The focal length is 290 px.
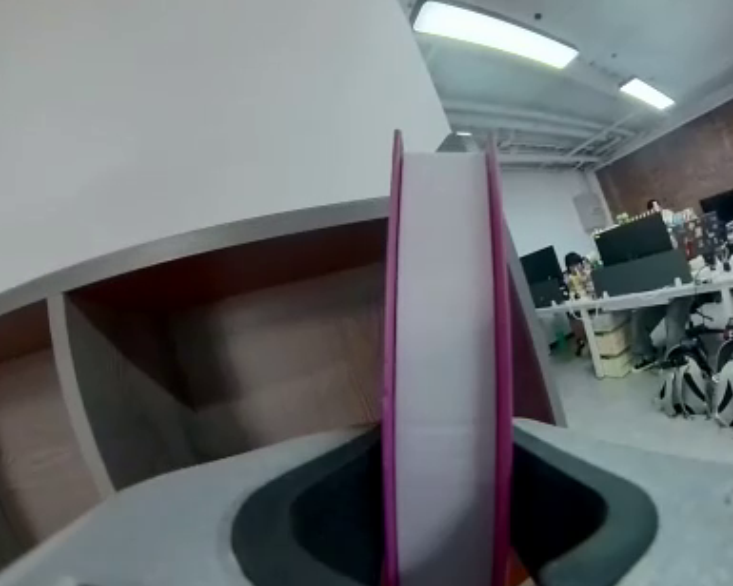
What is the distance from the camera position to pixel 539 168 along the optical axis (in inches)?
147.92

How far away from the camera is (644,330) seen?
1791 mm

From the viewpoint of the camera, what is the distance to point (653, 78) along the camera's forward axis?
1.76m

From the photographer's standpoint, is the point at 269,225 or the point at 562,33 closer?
the point at 269,225

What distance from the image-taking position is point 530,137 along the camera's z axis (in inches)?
121.23

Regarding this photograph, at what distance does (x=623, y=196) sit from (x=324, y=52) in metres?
5.67

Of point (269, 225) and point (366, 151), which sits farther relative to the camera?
point (366, 151)

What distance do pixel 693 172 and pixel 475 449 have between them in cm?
553.0

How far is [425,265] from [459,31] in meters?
1.71

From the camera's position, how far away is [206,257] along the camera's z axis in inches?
5.98

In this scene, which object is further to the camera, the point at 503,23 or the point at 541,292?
the point at 541,292

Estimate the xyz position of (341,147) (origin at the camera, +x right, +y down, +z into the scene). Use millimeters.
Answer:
(-32, -159, 302)

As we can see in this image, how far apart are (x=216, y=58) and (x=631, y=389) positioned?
9.186ft

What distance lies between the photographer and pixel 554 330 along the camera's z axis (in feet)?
10.52

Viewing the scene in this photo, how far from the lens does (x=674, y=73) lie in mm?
1570

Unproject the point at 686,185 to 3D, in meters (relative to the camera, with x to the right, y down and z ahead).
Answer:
(4.714, -1.677, 2.469)

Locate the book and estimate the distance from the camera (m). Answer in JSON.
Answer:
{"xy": [446, 373], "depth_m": 0.072}

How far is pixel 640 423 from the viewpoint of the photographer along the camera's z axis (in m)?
1.21
